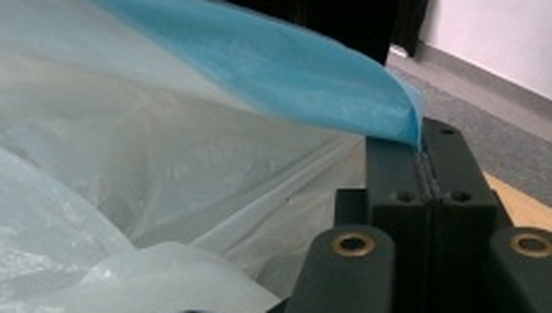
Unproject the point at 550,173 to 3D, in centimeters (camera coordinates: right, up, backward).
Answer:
(82.9, -5.4, -146.5)

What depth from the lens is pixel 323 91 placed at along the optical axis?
134mm

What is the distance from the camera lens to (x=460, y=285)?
0.255ft

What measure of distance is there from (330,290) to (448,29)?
1.975m

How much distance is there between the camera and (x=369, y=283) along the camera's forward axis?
6.3cm

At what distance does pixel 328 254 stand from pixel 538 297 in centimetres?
2.6

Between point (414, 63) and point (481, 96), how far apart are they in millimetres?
321

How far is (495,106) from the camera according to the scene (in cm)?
176.9

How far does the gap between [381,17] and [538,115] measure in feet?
2.320

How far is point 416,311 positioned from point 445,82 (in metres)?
1.942

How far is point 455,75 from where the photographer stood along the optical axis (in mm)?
1912

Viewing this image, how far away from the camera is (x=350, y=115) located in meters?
0.126

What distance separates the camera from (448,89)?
73.15 inches

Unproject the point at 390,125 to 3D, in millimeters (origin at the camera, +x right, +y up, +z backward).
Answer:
(26, 7, -115)

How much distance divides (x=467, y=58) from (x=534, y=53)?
26.1cm

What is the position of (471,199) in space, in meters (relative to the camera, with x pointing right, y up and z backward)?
(0.030, -0.007, -0.076)

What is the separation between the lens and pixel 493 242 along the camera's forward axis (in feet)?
0.224

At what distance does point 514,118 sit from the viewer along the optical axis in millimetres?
1705
